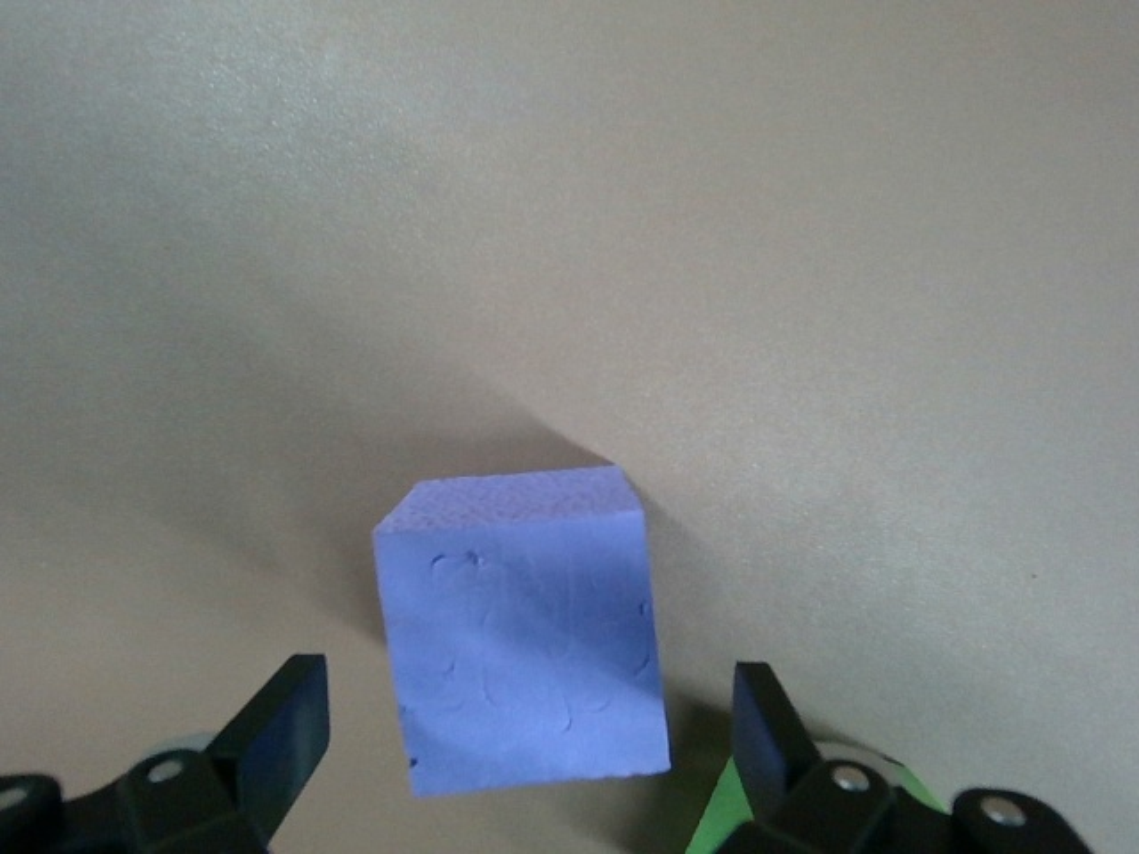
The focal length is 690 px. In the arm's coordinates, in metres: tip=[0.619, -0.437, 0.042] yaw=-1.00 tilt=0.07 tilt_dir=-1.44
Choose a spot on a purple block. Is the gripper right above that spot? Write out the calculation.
Purple block: at (531, 628)
Where the gripper would land: (531, 695)
Gap right in the picture ≈ 0.001 m
Gap up in the picture ≈ 0.023 m
Picture right, in the arm's axes = (cos(yaw), sin(yaw)) = (cos(-1.00), sin(-1.00)) = (0.540, -0.841)
Picture up, in the arm's axes = (-sin(yaw), cos(yaw)) = (0.841, 0.540)
Move = gap right × picture right + gap up × picture up = 0.001 × (0.540, -0.841) + 0.023 × (0.841, 0.540) = (0.020, 0.012) m
Target = tip + move = (0.619, -0.437) + (0.020, 0.012) = (0.639, -0.425) m
Distance to move = √(0.020² + 0.012²) = 0.023 m
Lined up (within 0.02 m)? 0.023 ≥ 0.02, so no
